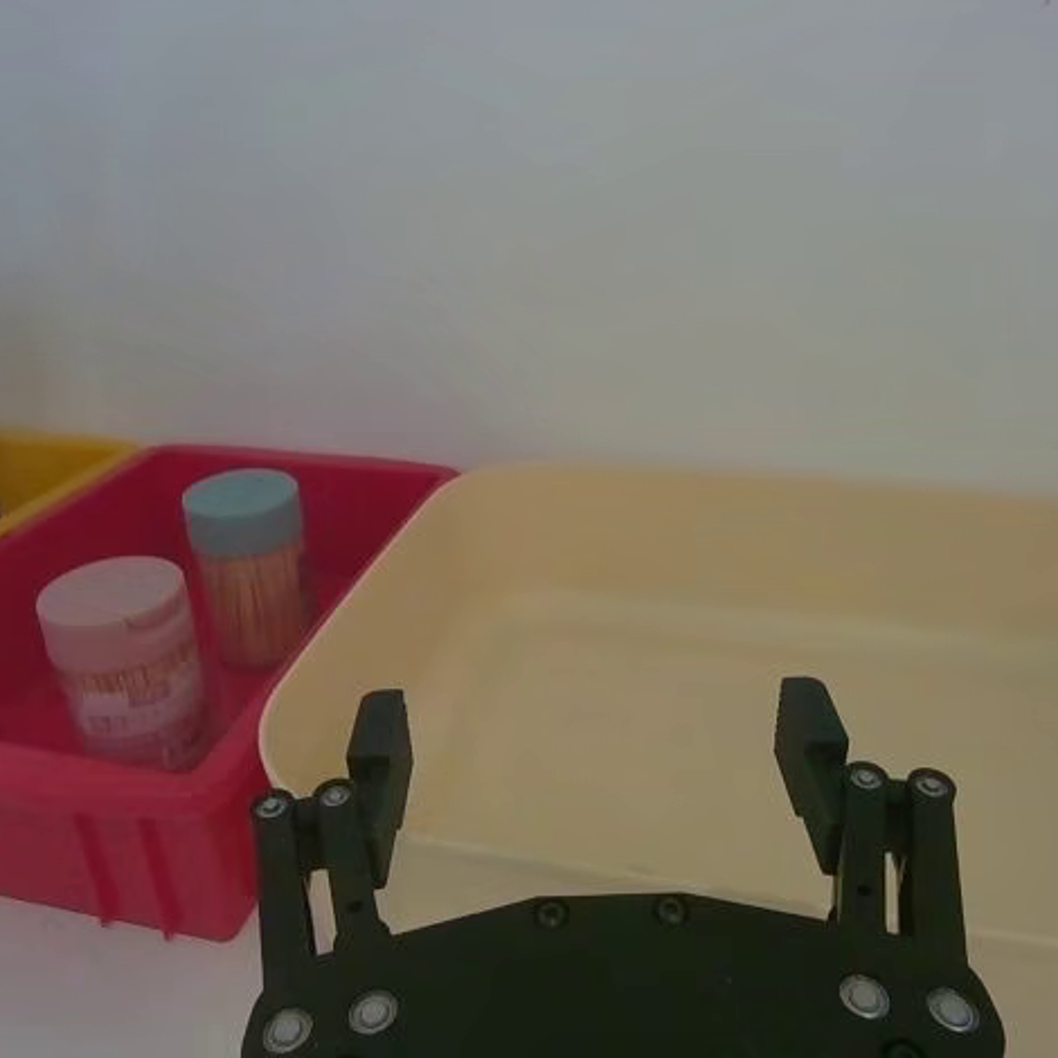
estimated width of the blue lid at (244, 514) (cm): 4.8
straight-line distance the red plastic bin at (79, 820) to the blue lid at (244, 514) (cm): 14.7
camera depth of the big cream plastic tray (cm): 42.4
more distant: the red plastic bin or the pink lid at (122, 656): pink lid
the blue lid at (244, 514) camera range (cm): 37.5
